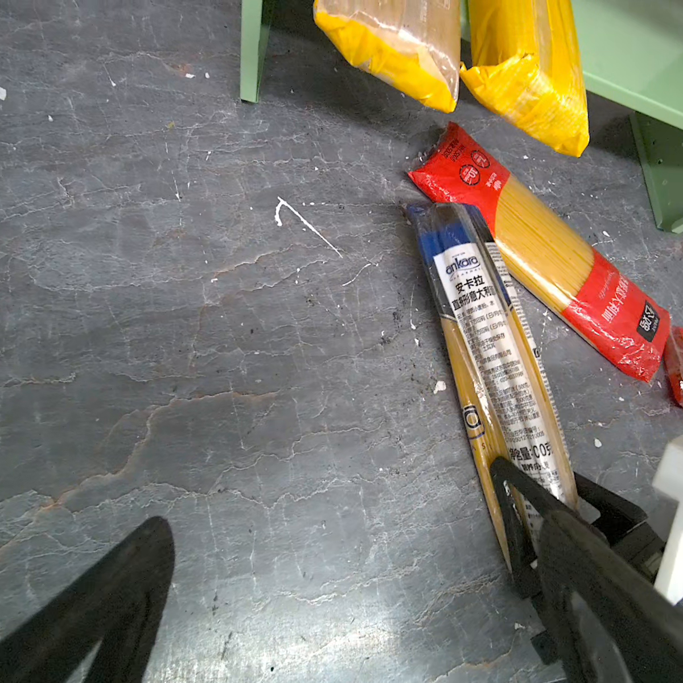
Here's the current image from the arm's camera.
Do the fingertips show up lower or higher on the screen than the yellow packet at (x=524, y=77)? lower
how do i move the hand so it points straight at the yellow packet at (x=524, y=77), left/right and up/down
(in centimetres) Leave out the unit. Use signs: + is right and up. [9.3, 10.7]
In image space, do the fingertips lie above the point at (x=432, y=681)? yes
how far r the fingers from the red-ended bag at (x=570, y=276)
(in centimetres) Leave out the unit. 34.0
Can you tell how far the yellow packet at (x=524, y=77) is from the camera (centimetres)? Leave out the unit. 20.7
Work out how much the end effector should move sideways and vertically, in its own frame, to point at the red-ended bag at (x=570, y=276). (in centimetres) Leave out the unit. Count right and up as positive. [20.0, -3.4]
